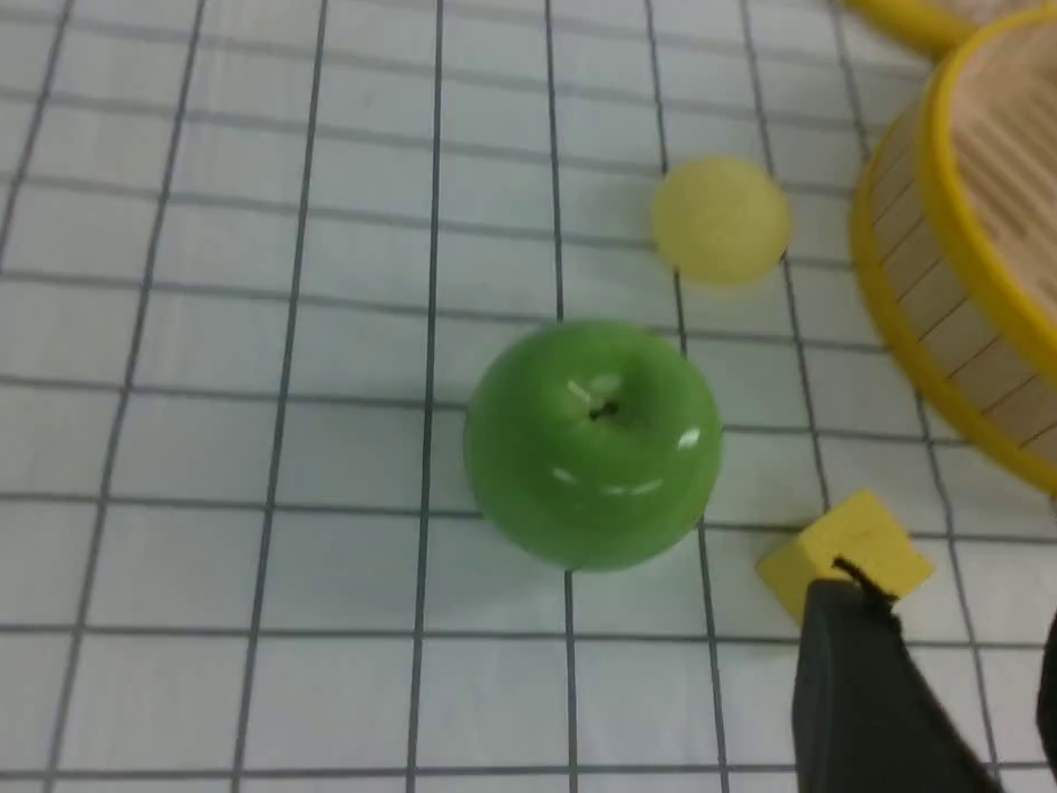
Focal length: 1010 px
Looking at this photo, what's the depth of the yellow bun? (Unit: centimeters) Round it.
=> 38
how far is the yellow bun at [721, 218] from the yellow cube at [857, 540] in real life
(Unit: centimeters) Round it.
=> 13
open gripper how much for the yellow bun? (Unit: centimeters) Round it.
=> 5
